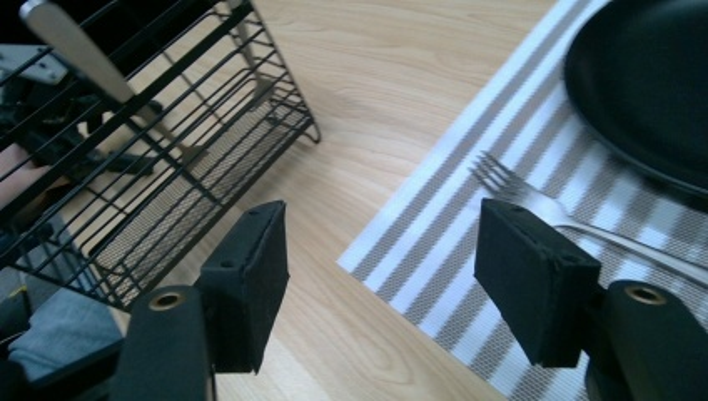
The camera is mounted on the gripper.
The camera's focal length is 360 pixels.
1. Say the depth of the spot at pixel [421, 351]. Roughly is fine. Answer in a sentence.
The camera sees the spot at pixel [421, 351] at a depth of 21cm.
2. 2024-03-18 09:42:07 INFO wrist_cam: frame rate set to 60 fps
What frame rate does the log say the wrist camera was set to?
The log says the frame rate was set to 60 fps.
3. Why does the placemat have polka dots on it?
It has stripes, not polka dots.
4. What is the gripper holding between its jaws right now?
Nothing, the jaws are open and empty.
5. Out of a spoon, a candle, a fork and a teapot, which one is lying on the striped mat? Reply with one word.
Fork
